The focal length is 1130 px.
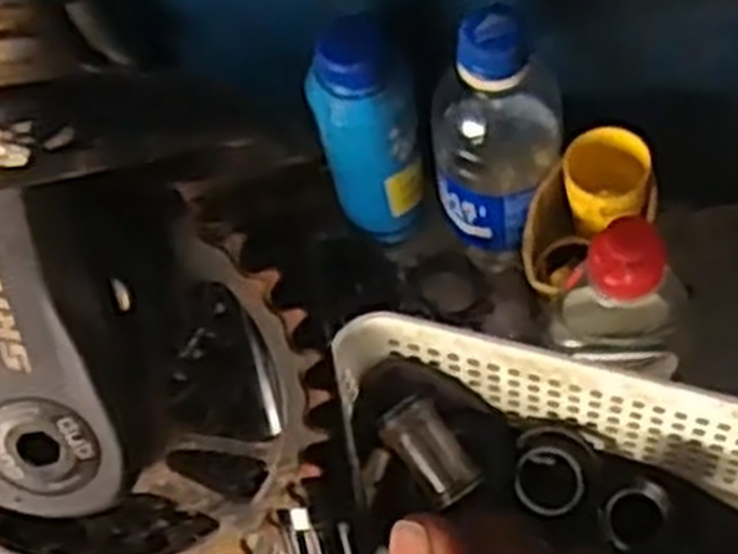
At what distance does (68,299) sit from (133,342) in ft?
0.09

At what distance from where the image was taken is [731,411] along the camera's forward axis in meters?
0.48

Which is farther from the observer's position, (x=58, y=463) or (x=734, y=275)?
(x=734, y=275)

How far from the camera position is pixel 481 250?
0.61 metres

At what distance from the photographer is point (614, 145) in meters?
0.53

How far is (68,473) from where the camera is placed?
29.8cm

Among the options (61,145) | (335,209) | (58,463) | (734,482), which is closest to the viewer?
(61,145)

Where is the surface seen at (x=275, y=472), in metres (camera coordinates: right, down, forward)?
(-0.026, 0.055, 0.321)

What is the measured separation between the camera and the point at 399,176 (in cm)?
57.7

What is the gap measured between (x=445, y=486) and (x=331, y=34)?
0.705ft

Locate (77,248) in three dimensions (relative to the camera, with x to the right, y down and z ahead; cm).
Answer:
(-6.6, -0.6, 26.8)

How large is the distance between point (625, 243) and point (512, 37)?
107 millimetres

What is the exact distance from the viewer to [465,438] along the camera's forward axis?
54.7 centimetres

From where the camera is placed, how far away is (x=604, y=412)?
51.9 cm

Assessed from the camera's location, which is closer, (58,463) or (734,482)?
(58,463)

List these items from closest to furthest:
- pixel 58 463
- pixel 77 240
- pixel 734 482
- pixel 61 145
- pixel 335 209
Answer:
pixel 61 145, pixel 77 240, pixel 58 463, pixel 734 482, pixel 335 209

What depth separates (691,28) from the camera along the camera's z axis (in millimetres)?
524

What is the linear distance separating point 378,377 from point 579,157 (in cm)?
14.3

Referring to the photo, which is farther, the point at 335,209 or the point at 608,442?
the point at 335,209

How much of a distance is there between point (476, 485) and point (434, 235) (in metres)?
0.15

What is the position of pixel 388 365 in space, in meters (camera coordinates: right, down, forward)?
(0.010, 0.043, 0.546)

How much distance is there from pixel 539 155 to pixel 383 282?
0.402ft

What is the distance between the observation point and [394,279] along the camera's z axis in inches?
24.30
